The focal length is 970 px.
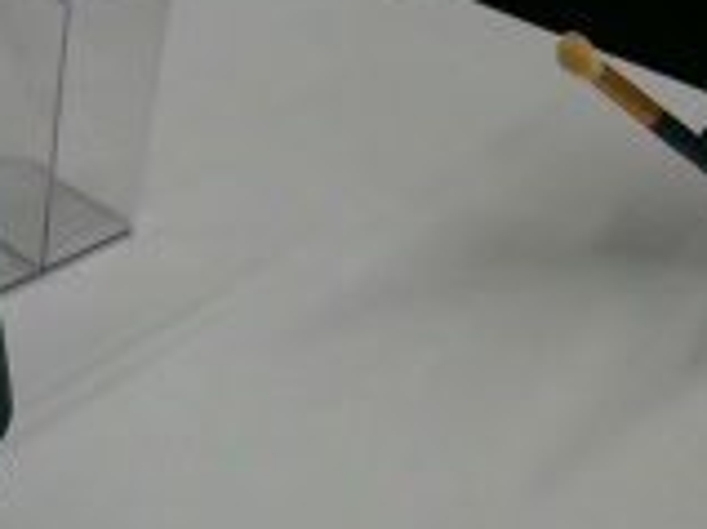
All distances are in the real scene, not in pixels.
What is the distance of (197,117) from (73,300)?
145 mm

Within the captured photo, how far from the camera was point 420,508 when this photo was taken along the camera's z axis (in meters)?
0.233

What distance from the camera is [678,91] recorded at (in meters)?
0.593

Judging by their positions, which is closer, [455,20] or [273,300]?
[273,300]

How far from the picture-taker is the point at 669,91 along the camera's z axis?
0.588m

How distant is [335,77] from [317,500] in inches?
11.33

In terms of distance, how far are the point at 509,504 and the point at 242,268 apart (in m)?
0.114

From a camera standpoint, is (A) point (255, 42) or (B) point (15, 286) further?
(A) point (255, 42)

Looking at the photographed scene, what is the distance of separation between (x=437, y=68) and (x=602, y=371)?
0.262 metres

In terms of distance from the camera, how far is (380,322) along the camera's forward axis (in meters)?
0.299

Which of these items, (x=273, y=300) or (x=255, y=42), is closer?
(x=273, y=300)

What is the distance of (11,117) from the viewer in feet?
0.767

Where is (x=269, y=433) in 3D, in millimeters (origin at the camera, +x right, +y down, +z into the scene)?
(-21, 43, 243)

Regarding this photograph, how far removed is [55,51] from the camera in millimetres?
237

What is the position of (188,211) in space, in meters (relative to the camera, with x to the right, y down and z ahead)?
(-0.056, -0.018, 0.329)

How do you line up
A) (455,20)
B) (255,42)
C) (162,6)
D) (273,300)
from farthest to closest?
(455,20) > (255,42) > (273,300) > (162,6)

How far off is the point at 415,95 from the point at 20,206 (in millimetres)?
267

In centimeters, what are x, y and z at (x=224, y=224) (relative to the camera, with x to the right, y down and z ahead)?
(-4.3, -1.3, 32.7)

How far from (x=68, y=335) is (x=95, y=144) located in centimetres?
5.4

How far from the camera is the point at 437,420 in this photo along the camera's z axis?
0.870ft

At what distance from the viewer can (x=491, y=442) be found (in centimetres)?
26.2

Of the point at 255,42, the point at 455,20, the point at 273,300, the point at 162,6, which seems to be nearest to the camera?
the point at 162,6

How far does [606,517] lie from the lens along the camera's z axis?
0.247 m
